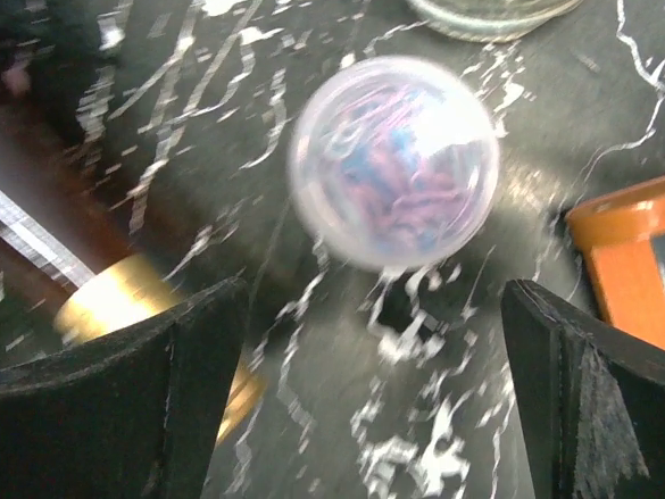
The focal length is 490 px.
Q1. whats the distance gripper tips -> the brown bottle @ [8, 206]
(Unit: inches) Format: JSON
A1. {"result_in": 4.5}

